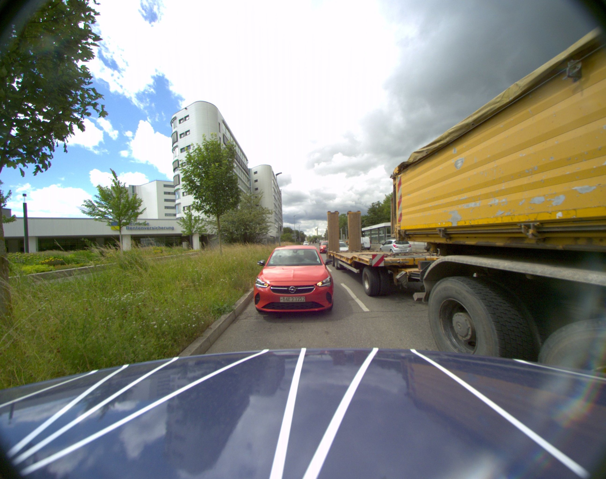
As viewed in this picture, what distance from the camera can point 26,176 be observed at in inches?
123

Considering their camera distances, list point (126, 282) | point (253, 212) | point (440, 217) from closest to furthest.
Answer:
point (440, 217) → point (126, 282) → point (253, 212)

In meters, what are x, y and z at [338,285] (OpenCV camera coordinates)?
(1.24, 1.60, 7.78)

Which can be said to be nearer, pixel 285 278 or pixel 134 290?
pixel 285 278

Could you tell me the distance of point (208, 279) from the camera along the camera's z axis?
20.8 feet

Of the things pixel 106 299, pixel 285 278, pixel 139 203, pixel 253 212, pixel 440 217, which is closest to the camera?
pixel 440 217

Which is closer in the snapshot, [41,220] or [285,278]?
[285,278]

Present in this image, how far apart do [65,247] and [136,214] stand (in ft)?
164

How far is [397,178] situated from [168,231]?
40412 millimetres

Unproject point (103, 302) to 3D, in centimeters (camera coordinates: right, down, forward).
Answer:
(-449, 135, 475)

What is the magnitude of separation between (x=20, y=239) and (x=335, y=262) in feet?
157

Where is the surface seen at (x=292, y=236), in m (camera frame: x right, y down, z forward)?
(-2.80, -1.42, 52.15)

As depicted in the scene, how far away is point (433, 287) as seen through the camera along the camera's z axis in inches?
110

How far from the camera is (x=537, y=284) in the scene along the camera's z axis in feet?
5.51

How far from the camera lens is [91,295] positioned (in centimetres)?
455

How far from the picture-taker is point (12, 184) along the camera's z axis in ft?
10.9

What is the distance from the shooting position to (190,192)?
10.7m

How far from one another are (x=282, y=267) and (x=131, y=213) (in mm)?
16746

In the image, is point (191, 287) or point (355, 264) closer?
point (191, 287)

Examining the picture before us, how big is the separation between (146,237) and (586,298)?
49.7 metres

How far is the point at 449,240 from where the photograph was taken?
222 centimetres

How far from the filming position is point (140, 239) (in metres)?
44.0

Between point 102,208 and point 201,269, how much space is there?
14.9 m
